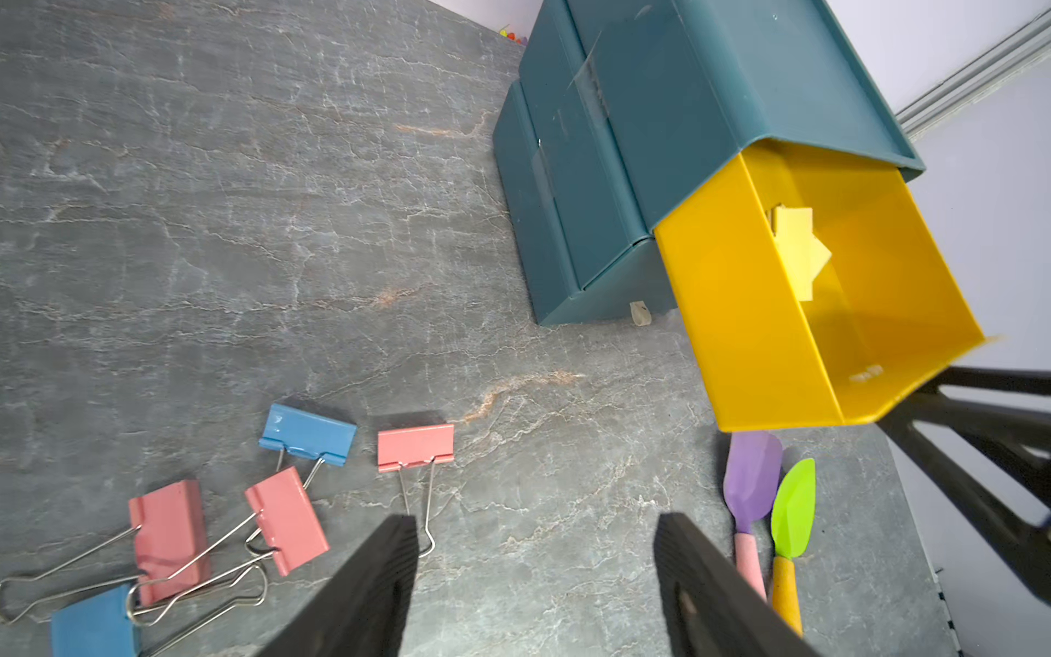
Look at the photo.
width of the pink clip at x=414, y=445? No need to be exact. 1 inch
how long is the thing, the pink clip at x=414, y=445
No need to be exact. 2 inches
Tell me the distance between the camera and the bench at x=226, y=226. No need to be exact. 10 inches
